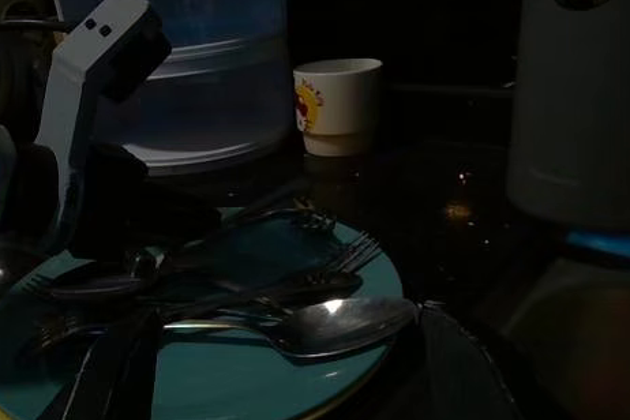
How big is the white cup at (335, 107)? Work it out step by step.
Actual size ≈ 7.8 cm
Endpoints: (296, 107), (378, 107)
Size in the image = 378 - 296 = 82 px
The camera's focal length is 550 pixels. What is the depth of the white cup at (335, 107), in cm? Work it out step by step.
Distance from the camera = focal length * actual size / size in the image = 550 * 7.8 / 82 = 52.3 cm
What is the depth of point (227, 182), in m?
0.515
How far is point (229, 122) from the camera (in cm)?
54.1
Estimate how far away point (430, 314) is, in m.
0.106
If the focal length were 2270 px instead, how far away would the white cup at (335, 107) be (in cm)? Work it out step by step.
Distance from the camera = focal length * actual size / size in the image = 2270 * 7.8 / 82 = 215.9 cm
